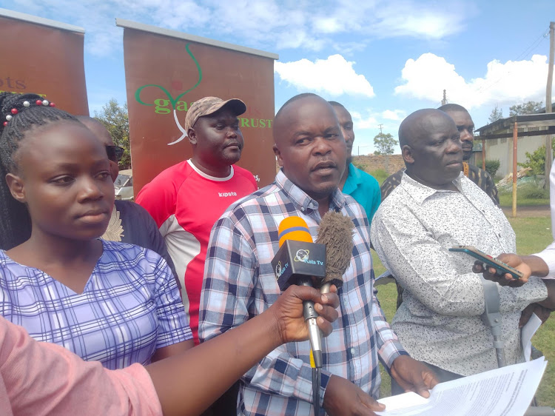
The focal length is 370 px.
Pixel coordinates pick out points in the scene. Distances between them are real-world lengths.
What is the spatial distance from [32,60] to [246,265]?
2.34 meters

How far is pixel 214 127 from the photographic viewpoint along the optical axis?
2781 mm

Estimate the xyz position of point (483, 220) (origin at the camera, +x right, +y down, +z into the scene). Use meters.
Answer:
(1.14, 0.07, 2.05)

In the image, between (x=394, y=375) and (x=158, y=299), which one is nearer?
(x=158, y=299)

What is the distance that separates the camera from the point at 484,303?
175cm

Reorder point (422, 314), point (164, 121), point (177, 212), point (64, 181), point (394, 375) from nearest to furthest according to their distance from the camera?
1. point (64, 181)
2. point (394, 375)
3. point (422, 314)
4. point (177, 212)
5. point (164, 121)

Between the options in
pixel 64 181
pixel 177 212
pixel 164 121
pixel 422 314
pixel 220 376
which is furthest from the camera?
pixel 164 121

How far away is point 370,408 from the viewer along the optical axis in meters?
1.28

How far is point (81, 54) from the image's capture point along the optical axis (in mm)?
2848

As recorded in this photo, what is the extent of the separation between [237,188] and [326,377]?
5.53 feet

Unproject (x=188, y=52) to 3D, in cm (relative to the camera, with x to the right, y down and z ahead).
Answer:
(-83, -145, 346)

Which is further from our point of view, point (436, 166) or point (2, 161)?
point (436, 166)

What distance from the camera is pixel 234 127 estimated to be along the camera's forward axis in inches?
113

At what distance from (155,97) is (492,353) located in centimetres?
304

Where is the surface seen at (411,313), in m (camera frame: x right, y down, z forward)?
(0.74, 0.58, 2.06)

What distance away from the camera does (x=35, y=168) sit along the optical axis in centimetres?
119

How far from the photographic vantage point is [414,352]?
2012 millimetres

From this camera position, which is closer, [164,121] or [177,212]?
[177,212]

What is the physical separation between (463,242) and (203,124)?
1.93m

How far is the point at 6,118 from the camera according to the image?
4.42ft

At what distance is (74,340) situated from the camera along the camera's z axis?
1127 millimetres

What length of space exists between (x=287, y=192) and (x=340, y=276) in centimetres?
72

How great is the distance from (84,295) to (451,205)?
1809 mm
